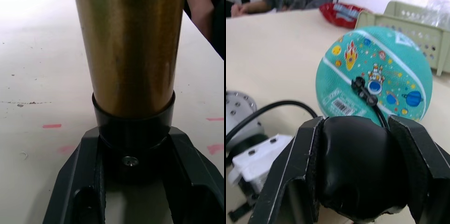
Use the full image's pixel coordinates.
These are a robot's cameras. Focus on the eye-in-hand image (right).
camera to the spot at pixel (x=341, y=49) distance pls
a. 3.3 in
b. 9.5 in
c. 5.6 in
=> b.
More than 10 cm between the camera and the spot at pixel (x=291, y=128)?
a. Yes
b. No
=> a.
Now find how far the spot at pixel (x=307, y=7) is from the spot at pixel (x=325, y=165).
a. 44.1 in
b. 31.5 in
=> a.
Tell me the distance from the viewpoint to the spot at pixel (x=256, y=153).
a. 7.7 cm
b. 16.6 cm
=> b.
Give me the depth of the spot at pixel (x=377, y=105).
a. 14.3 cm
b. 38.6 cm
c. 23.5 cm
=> c.
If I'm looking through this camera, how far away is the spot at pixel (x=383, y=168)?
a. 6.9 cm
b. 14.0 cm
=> a.
